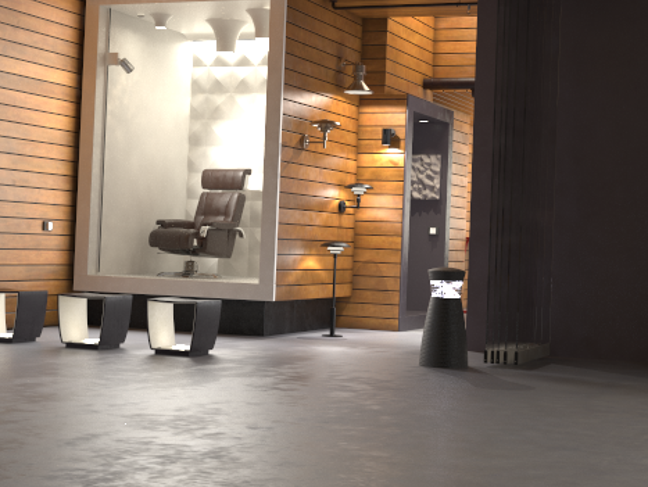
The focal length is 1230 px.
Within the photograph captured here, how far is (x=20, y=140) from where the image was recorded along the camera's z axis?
10.7 meters

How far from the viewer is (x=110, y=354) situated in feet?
28.8

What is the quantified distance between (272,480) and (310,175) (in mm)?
6946

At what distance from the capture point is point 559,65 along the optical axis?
382 inches

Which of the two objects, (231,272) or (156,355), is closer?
(156,355)

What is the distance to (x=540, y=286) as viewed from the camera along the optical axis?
9163mm

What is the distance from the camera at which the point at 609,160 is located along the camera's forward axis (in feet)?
31.3

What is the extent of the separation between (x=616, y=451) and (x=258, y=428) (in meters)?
1.58

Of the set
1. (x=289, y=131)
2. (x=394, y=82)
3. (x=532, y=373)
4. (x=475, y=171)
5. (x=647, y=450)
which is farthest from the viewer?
(x=394, y=82)

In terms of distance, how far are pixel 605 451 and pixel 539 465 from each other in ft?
1.66

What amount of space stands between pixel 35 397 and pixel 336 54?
19.7ft

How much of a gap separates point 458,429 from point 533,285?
11.4 feet

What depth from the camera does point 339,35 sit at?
38.1 ft

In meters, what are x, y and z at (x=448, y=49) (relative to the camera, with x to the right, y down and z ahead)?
(1.35, -2.11, 13.22)

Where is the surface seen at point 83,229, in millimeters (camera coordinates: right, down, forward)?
(-2161, -129, 11342)

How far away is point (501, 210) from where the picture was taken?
8.76 meters

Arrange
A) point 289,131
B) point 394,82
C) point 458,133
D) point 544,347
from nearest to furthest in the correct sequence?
point 544,347 → point 289,131 → point 394,82 → point 458,133

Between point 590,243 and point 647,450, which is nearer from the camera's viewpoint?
point 647,450

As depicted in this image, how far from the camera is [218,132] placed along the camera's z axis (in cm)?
1269

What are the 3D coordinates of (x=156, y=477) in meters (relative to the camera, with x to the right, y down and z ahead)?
(-0.58, 0.81, 4.35)

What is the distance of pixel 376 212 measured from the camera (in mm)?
12032

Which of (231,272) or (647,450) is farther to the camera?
(231,272)

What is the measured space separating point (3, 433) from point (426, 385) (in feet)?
9.64
